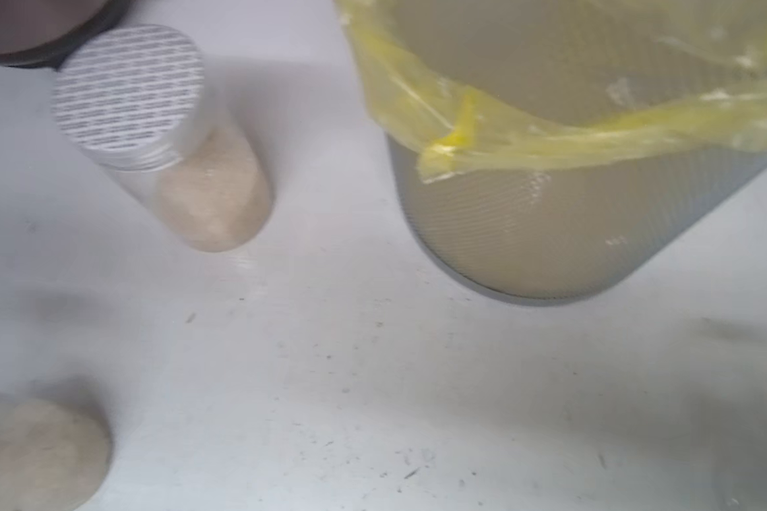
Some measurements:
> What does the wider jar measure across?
7.8 centimeters.
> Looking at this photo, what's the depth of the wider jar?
23.9 centimeters.
